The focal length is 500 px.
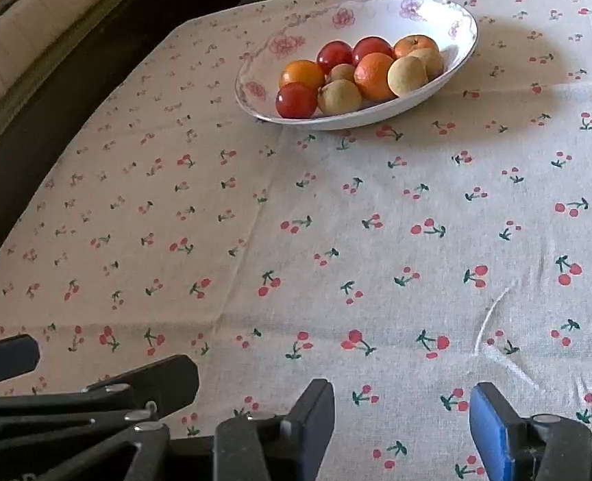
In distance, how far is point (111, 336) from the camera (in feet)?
1.017

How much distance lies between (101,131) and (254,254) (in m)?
0.276

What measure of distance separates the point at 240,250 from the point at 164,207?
9.0 cm

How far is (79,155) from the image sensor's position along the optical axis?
0.470 meters

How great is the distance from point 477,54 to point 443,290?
0.222 meters

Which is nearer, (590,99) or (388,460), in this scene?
(388,460)

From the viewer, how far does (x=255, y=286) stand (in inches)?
11.60

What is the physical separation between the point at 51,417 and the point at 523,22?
434mm

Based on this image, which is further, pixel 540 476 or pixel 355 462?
pixel 355 462

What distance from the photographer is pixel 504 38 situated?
1.220ft

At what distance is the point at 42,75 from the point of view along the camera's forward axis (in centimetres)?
50.4

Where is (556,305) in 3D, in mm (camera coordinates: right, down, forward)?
(123, 31, 219)

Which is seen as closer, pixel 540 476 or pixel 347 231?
pixel 540 476

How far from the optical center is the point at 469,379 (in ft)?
0.700

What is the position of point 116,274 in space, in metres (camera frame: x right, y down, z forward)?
(-0.127, 0.022, 0.344)

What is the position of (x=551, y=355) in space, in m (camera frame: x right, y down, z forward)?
(0.113, 0.052, 0.205)

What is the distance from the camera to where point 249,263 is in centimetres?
30.8

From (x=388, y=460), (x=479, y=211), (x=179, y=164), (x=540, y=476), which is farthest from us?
(x=179, y=164)

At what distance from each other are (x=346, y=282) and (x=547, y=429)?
19.2 cm

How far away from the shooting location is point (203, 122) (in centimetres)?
42.7

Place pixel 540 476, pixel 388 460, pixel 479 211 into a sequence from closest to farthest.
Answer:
1. pixel 540 476
2. pixel 388 460
3. pixel 479 211

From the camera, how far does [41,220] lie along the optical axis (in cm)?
42.3

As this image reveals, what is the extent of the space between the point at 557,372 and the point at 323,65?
27.6 cm
